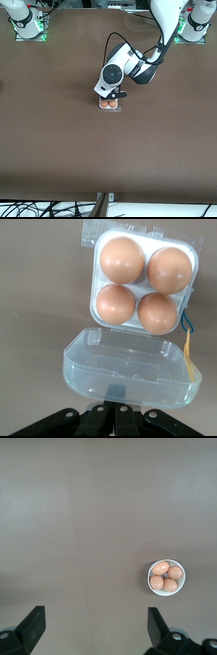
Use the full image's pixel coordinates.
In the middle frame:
In the real world, how wide is the orange-brown egg at pixel <121, 259>?
Answer: About 1.6 inches, judging by the image.
Looking at this photo, what's the depth of the orange-brown egg at pixel <121, 259>?
Answer: 6.1 inches.
